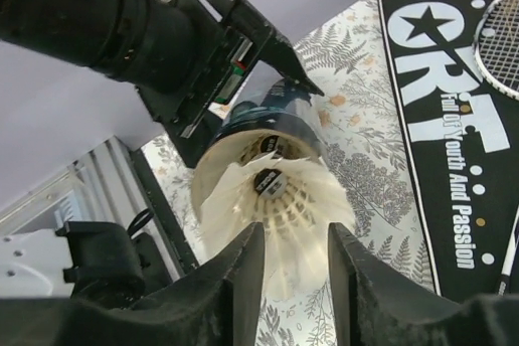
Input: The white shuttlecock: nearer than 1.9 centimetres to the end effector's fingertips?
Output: no
